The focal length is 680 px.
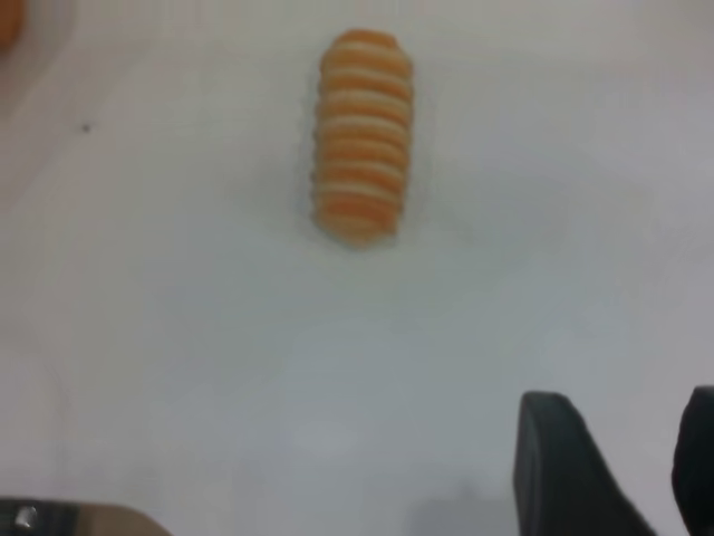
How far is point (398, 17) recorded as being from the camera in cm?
50.0

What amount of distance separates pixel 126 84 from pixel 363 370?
264mm

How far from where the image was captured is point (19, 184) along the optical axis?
0.463 metres

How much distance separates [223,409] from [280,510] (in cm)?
6.9

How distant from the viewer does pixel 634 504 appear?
397 millimetres

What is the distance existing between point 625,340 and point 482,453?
0.379ft

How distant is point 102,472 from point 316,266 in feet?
0.589

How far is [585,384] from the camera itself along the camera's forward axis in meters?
0.418

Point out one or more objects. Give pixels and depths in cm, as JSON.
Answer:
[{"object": "ridged golden long bread", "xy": [360, 133], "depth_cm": 42.4}]

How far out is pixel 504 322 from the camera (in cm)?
43.1

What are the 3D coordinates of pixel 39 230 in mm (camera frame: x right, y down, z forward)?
(-207, -28, 453)

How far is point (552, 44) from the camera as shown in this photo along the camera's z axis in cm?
49.2

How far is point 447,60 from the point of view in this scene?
48.9 cm

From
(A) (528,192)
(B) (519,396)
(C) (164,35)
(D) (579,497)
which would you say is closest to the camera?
(D) (579,497)

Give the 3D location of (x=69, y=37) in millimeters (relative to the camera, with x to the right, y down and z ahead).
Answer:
(-205, -171, 497)

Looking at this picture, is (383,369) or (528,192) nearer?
(383,369)

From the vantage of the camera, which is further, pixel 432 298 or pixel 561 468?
pixel 432 298

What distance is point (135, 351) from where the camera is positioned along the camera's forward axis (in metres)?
0.428
